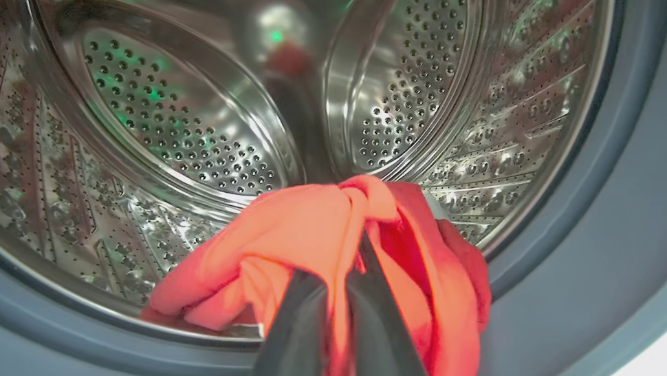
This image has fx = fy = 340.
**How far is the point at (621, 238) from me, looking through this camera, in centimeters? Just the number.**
10.8

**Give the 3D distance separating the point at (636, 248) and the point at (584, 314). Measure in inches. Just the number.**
1.2

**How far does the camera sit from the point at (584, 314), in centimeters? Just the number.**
11.7

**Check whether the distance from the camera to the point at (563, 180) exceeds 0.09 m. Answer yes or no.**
yes

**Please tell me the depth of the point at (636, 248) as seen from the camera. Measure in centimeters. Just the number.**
10.5

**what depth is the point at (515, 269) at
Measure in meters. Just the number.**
0.143

